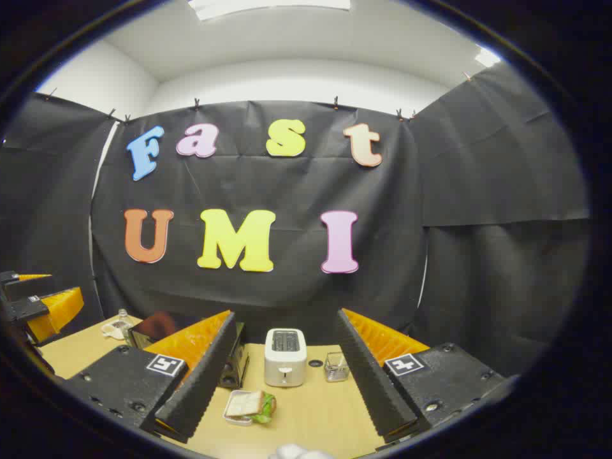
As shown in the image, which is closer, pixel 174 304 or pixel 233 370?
pixel 233 370

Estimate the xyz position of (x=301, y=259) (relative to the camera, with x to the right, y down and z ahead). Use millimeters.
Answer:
(-16, 147, 868)

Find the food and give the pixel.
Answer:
(249, 406)

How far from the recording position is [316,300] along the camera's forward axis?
85.4 cm

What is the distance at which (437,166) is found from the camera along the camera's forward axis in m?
0.79

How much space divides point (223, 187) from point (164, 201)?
1.054ft

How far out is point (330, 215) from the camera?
886mm

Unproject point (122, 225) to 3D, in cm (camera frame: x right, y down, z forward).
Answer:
(-98.2, -3.1, 77.5)

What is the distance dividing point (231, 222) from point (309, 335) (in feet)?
2.28

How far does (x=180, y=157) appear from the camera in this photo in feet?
2.75

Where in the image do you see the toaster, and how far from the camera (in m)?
(285, 357), 0.449 m

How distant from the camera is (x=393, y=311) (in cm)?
86.1

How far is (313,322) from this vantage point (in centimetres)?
84.3

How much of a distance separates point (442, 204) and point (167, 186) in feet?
4.26

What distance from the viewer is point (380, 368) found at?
6.9cm

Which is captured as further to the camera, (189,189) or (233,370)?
(189,189)

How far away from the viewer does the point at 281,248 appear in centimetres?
86.9

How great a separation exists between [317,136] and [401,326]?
3.827ft
